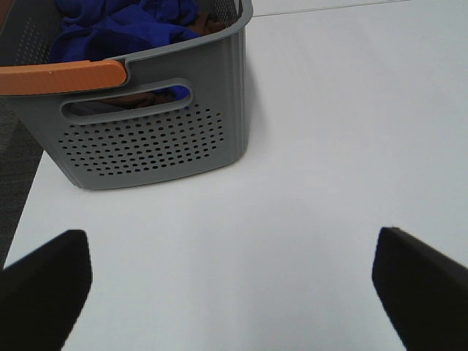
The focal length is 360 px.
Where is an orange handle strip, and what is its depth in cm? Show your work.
Location: (63, 77)
Opposite edges: (62, 63), (64, 92)
Apparent size = √((64 − 62)² + (92 − 63)²) = 29 px
True size ≈ 2.5 cm
Depth = focal length × true size / apparent size = 360 × 2.5 / 29 = 31.0 cm
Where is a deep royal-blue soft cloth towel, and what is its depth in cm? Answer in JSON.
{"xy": [123, 25], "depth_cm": 53.6}
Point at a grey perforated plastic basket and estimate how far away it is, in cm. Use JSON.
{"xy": [153, 140], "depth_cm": 38.7}
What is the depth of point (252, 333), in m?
0.334
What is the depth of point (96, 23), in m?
0.552
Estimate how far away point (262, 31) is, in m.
0.660
